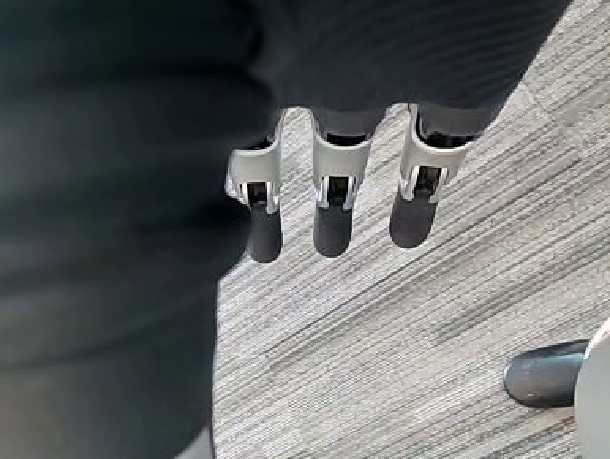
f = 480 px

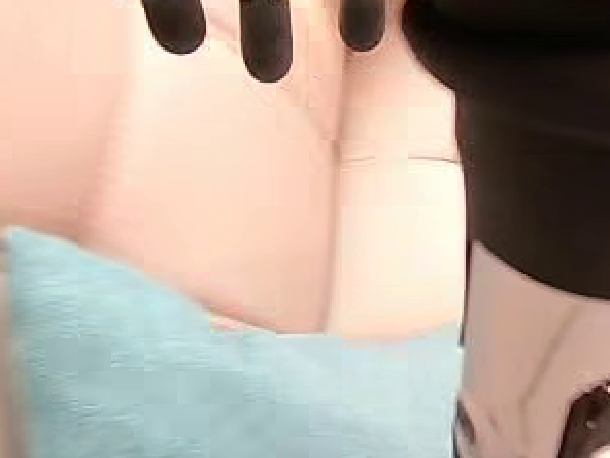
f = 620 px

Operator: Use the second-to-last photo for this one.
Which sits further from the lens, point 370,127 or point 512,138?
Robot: point 512,138
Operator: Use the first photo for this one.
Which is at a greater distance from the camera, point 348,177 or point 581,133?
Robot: point 581,133
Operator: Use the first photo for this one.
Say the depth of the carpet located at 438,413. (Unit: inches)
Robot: 21.2 inches
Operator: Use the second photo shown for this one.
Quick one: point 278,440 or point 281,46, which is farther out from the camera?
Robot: point 278,440
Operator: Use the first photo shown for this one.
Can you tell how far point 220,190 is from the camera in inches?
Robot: 2.3 inches
